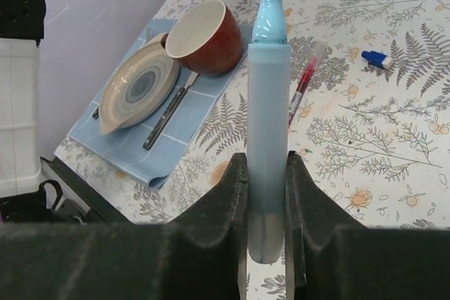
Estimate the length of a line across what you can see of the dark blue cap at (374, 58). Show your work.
Actual size ≈ 3.8 cm
Edge pixels: (362, 54), (392, 64)
Size in pixels = √((392 - 362)² + (64 - 54)²) = 32 px
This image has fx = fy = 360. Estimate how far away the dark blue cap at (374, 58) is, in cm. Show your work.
Distance from the camera = focal length · actual size / size in pixels = 360 · 3.8 / 32 = 42.8 cm
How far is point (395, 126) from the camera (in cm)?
37.0
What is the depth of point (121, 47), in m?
0.831
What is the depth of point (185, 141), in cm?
53.1
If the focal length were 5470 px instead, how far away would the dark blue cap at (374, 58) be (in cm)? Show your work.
Distance from the camera = focal length · actual size / size in pixels = 5470 · 3.8 / 32 = 649.6 cm
